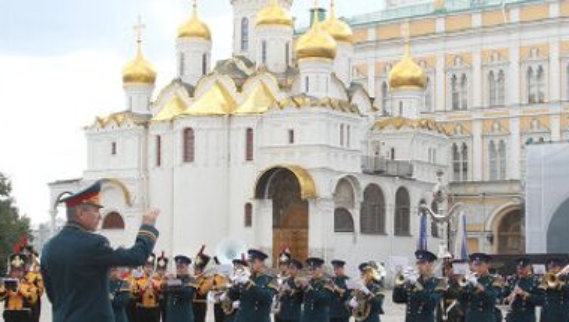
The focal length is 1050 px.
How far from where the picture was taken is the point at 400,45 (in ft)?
211

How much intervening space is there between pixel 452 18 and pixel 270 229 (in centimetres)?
2143

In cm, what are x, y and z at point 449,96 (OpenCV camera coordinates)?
(983, -383, 6218)

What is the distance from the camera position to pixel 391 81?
5752 centimetres

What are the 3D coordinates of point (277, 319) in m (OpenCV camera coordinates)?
(-0.12, 2.80, 18.43)

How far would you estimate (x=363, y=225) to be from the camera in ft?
162

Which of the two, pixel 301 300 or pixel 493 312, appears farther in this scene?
pixel 301 300

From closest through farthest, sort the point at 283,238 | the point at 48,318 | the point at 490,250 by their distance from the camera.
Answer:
the point at 48,318
the point at 283,238
the point at 490,250

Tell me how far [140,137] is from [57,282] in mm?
46926

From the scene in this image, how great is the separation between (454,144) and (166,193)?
18.5 metres

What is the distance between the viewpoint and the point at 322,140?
46.8 meters

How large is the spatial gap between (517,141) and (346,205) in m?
15.3

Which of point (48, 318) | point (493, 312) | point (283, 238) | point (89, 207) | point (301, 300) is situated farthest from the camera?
point (283, 238)

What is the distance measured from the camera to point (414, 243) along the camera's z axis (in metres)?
52.5

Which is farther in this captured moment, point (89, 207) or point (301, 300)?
point (301, 300)

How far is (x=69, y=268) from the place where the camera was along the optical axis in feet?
23.4

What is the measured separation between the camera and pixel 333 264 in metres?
16.7

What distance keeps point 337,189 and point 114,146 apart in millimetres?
13360

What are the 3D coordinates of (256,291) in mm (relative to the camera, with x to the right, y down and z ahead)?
(-337, 1582, 12701)

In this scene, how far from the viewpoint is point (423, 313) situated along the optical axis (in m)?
11.6

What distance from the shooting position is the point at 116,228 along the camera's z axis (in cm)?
5368

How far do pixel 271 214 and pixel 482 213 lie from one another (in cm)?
1536

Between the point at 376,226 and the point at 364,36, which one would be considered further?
the point at 364,36
